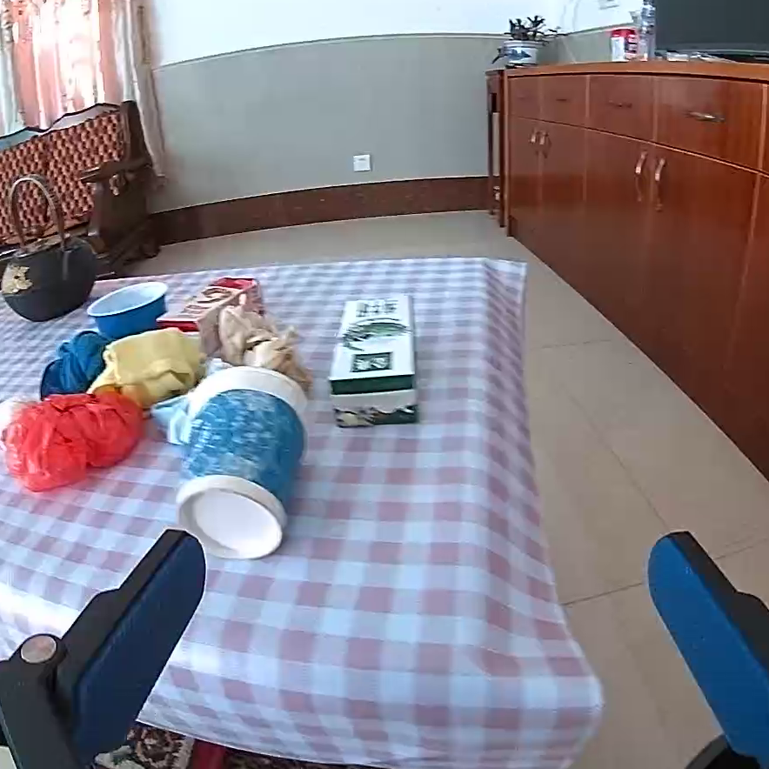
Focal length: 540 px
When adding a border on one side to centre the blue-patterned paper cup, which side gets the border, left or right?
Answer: left
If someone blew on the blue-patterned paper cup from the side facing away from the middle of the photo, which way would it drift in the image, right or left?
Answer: right
